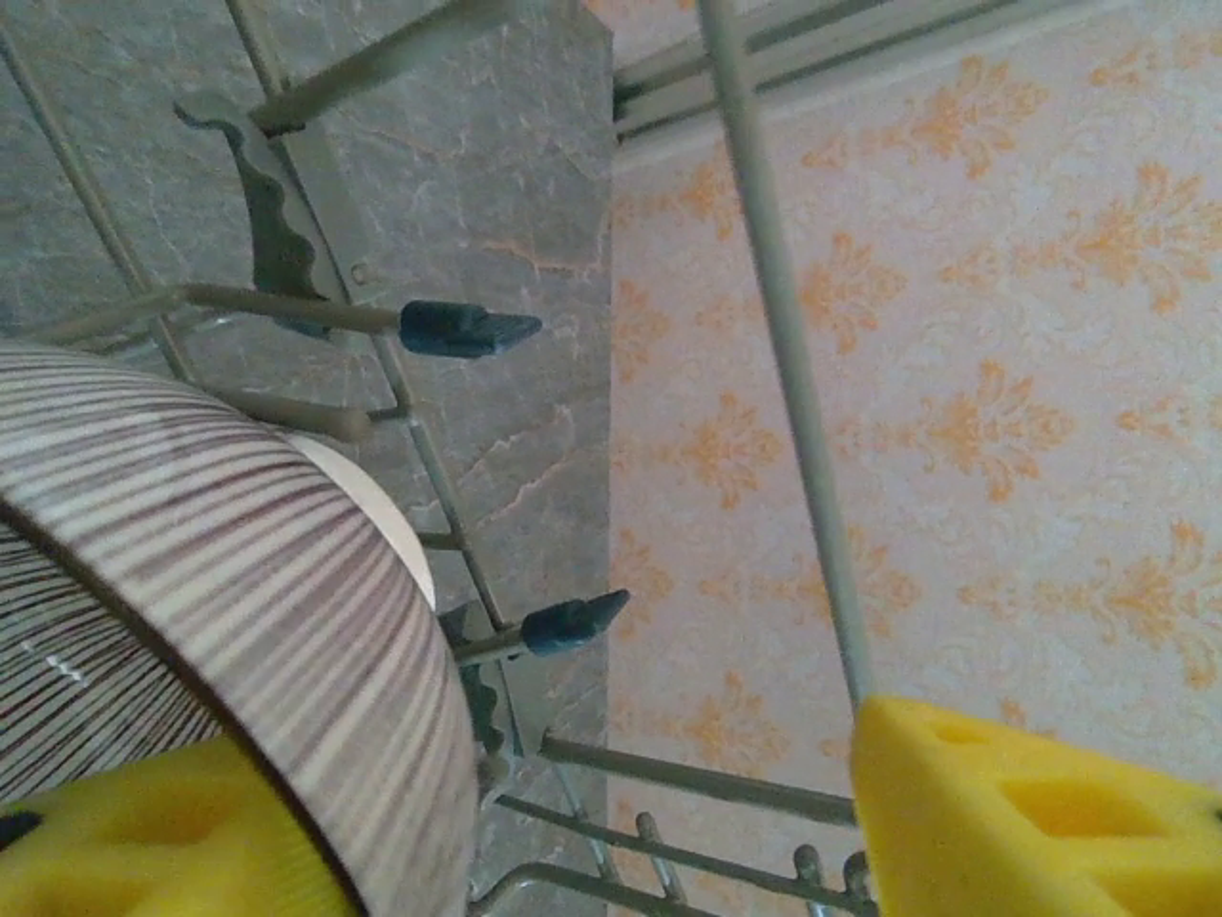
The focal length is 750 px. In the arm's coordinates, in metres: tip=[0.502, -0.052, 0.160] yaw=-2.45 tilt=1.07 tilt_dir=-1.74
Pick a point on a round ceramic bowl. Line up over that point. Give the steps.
Round ceramic bowl: at (197, 587)
Going straight down, the gripper lands at: (131, 657)
Offset right in the picture ≈ -0.050 m, after correcting for the viewing angle (in raw pixels, the point is right of the landing spot)
Offset up in the picture ≈ 0.018 m
Picture right, in the arm's axes = (cos(yaw), sin(yaw)) = (cos(-2.45), sin(-2.45)) = (-0.770, -0.638)
Picture up, in the arm's axes = (-sin(yaw), cos(yaw)) = (0.638, -0.770)
Move = offset right · picture right + offset up · picture up = -0.050 · (-0.770, -0.638) + 0.018 · (0.638, -0.770) = (0.050, 0.018) m
New position = tip + move = (0.502, -0.052) + (0.050, 0.018) = (0.552, -0.034) m
Distance to move = √(0.050² + 0.018²) = 0.053 m
Lined up before the move (within 0.02 m)? 0.053 ≥ 0.02, so no
